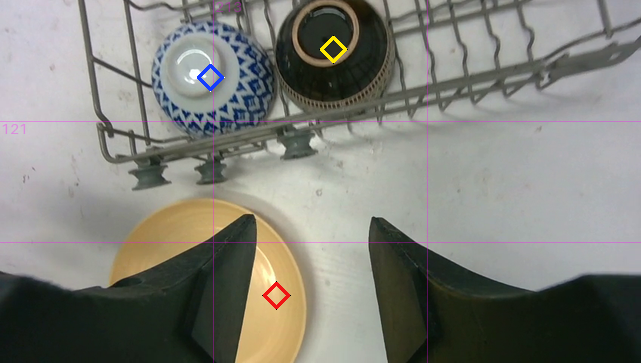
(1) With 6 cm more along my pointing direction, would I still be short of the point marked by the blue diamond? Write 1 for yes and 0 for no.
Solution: 1
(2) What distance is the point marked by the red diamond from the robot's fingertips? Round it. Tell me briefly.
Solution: I estimate 19 cm.
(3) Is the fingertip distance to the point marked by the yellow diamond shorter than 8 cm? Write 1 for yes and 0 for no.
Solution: 0
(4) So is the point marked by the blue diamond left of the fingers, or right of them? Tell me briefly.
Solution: Left, judging by the image.
